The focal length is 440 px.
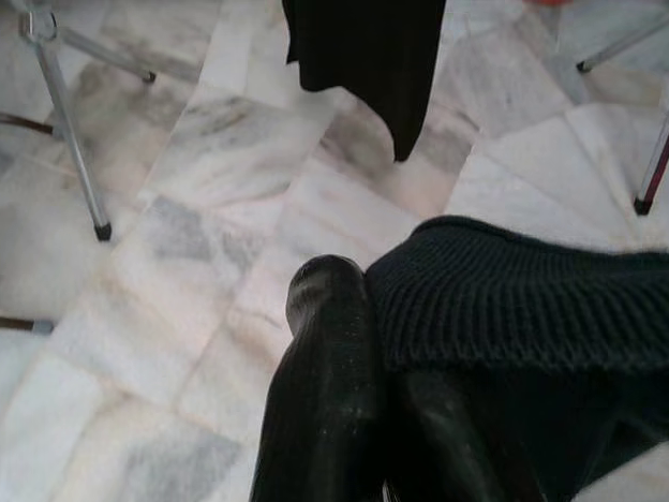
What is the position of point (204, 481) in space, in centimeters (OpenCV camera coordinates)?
(-20.5, 36.2, 68.1)

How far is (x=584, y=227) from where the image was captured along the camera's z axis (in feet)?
2.793

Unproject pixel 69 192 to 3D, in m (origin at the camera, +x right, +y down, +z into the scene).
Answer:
(-0.555, -0.122, 0.912)

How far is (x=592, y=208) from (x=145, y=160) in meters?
0.937

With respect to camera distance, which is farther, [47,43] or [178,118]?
[178,118]

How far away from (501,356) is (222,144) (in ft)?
3.187

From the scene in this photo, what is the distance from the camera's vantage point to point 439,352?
6.1 cm

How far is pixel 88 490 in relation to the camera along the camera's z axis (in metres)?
0.674

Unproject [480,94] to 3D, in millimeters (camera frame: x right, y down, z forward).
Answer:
(339, -361, 1010)

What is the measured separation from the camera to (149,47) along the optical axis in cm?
111.0

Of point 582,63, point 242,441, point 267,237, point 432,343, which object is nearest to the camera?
point 432,343

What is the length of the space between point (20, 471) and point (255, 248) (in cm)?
51.6

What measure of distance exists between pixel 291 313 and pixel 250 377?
27.96 inches

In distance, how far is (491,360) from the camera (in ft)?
0.198

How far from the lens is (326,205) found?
34.83 inches

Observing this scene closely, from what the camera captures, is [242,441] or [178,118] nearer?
[242,441]

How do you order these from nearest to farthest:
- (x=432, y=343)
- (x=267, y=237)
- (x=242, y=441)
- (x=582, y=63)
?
(x=432, y=343)
(x=242, y=441)
(x=267, y=237)
(x=582, y=63)

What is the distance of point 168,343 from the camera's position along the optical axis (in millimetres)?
770

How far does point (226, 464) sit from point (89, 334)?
0.341 m

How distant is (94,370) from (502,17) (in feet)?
4.071

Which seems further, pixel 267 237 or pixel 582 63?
pixel 582 63

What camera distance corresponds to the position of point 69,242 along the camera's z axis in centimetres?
86.0

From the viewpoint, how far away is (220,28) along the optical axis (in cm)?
114.1
